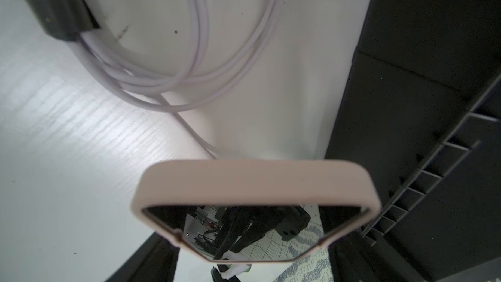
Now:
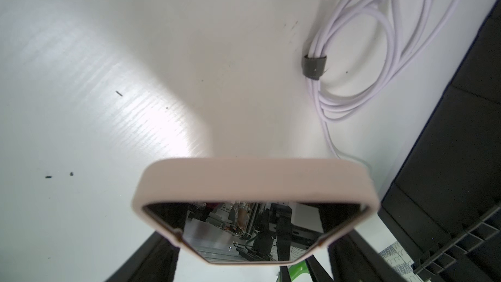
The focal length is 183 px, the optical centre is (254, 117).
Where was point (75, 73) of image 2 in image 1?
out of view
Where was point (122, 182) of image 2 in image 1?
out of view
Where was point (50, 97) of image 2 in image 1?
out of view
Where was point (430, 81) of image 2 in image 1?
[327, 43]
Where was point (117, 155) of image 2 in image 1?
out of view
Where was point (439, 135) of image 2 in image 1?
[353, 109]
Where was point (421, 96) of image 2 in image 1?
[322, 64]
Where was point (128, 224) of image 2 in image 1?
out of view
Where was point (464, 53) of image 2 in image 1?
[364, 5]
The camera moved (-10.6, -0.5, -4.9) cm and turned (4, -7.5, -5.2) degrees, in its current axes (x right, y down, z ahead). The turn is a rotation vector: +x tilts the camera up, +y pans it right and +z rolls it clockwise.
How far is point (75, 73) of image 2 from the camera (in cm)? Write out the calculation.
In image 1: out of view, so can't triangulate
Depth by eye ≈ 9.4 cm
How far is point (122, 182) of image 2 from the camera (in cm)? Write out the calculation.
In image 1: out of view, so can't triangulate
Depth by eye ≈ 13.7 cm
